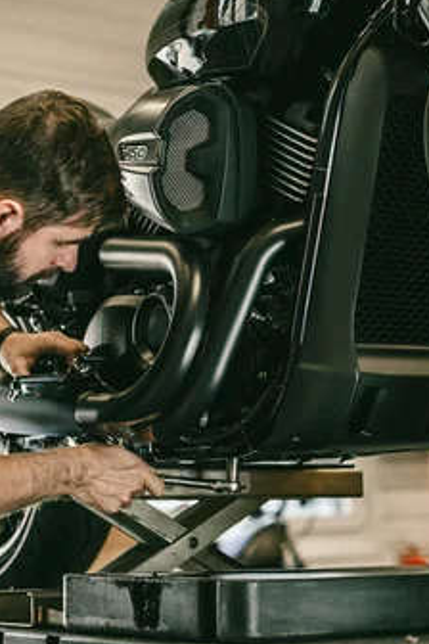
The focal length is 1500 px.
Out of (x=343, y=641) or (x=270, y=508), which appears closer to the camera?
(x=343, y=641)

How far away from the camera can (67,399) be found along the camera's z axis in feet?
9.55

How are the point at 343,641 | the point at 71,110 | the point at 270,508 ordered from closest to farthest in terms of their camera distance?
1. the point at 343,641
2. the point at 71,110
3. the point at 270,508

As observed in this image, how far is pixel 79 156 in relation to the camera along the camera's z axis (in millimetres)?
2635

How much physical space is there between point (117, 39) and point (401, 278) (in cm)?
678

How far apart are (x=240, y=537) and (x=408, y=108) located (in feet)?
16.9

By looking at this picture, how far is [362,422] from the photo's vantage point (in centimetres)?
267

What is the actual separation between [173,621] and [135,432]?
1.77 ft

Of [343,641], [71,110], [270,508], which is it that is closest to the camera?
[343,641]

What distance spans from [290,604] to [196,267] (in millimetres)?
718

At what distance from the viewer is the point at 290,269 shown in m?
2.69

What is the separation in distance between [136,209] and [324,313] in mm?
605

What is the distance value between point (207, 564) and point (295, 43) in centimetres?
108

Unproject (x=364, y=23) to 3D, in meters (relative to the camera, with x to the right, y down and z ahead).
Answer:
(0.28, -0.55, 2.73)

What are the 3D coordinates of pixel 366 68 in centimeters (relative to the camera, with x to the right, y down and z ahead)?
(26, -44, 257)

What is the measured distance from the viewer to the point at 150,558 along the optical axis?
2.87 m

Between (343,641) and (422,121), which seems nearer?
(343,641)

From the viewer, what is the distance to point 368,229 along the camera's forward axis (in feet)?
8.69

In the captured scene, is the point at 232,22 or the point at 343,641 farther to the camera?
the point at 232,22

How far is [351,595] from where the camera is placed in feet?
7.49

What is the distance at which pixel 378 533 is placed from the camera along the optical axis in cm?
1041

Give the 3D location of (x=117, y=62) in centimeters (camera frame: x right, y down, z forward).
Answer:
(-60, -159, 918)

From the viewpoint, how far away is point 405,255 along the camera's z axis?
106 inches
